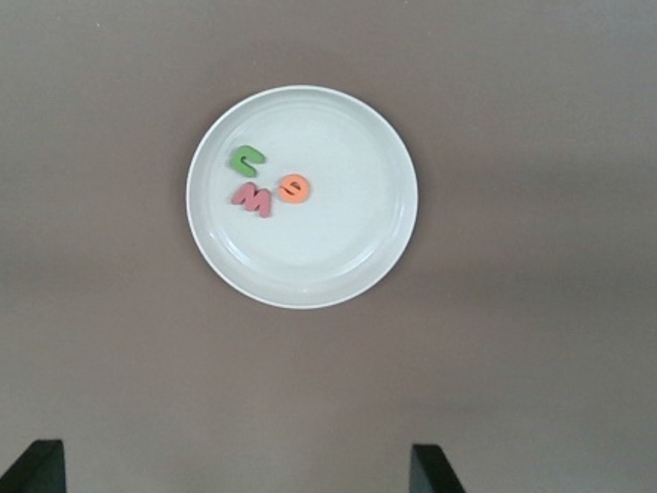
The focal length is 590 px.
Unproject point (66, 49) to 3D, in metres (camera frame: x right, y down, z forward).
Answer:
(-0.221, -0.166, 0.476)

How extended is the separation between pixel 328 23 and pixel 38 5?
23.9cm

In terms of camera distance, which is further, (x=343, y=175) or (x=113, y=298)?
(x=113, y=298)

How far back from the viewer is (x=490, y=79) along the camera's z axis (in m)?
0.50

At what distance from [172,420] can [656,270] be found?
491 millimetres

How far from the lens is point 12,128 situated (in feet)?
1.63

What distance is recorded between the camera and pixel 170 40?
0.48m

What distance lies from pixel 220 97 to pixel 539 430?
0.45m

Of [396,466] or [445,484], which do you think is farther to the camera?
[396,466]

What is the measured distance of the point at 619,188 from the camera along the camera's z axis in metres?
0.53

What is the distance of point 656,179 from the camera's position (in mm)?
528

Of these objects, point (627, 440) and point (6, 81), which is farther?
point (627, 440)

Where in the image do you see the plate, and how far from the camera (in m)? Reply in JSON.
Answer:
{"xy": [323, 257], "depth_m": 0.543}

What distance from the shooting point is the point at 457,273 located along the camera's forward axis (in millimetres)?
554

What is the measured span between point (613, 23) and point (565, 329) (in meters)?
0.27

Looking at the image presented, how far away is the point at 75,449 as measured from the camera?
61.4cm

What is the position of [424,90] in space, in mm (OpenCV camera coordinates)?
(79, -131, 497)

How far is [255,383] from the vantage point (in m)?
0.59
